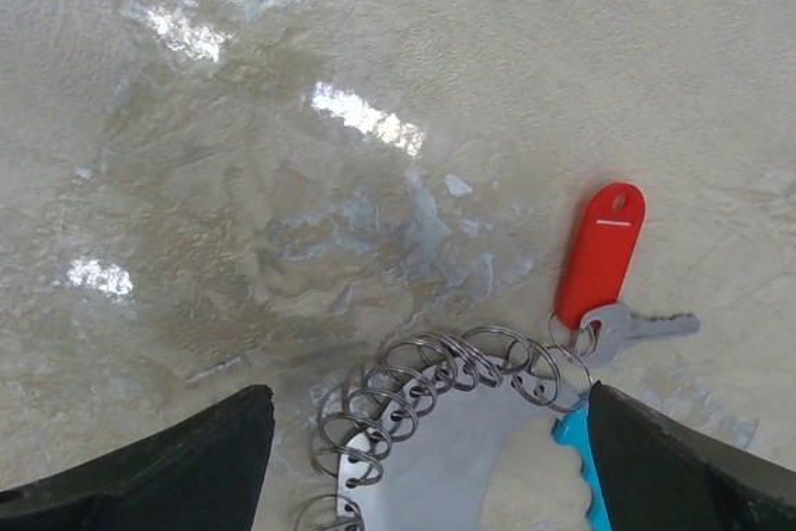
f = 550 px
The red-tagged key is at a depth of 170 millimetres.
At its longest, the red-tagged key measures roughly 47 millimetres.
